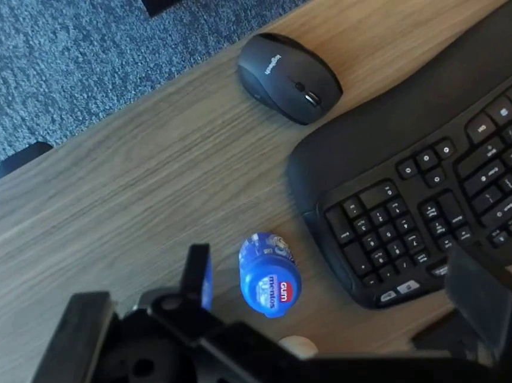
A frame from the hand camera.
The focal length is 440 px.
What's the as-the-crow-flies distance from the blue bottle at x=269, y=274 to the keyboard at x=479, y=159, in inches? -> About 9.3 inches.
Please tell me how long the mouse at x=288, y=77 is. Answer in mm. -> 105 millimeters, roughly.
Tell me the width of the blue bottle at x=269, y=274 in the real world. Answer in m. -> roughly 0.053 meters
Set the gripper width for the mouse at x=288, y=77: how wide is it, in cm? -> Around 6.4 centimeters, I'd say.
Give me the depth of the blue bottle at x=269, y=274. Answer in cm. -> That's 39.0 centimeters.
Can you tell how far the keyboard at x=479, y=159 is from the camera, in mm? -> 426 millimeters.
